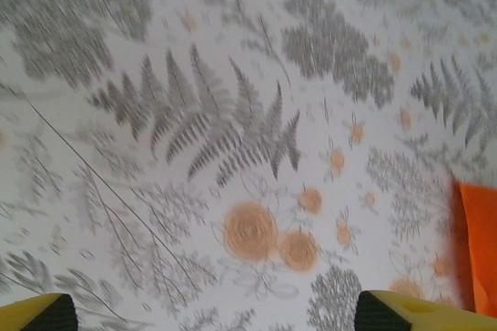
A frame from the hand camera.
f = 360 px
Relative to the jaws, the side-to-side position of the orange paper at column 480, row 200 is 0.235 m right.
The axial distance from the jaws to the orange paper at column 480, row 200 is 0.199 m.
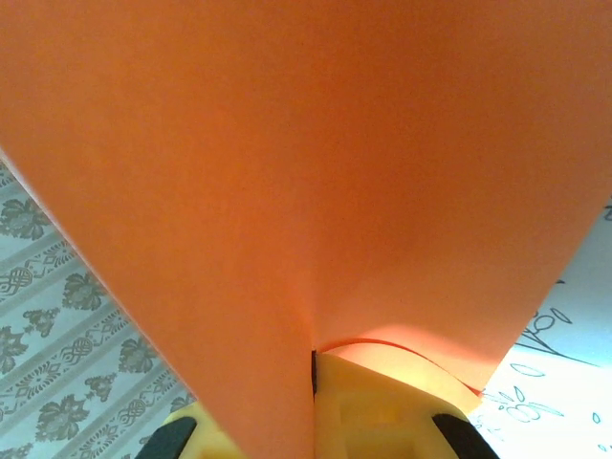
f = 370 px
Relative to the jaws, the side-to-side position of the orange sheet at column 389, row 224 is 0.016 m right.
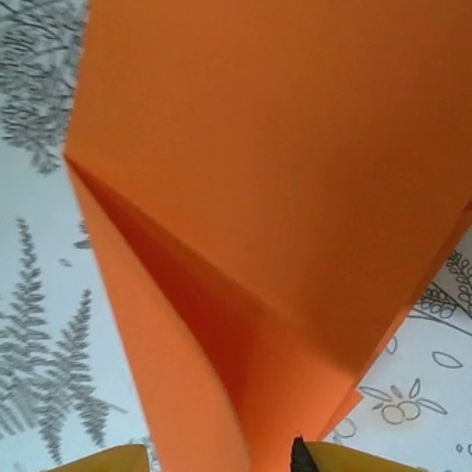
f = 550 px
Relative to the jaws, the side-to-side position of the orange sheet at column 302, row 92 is 0.017 m right.
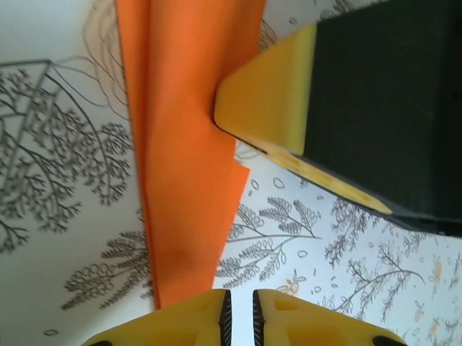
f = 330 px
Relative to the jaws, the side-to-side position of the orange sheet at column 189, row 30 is 0.016 m left.
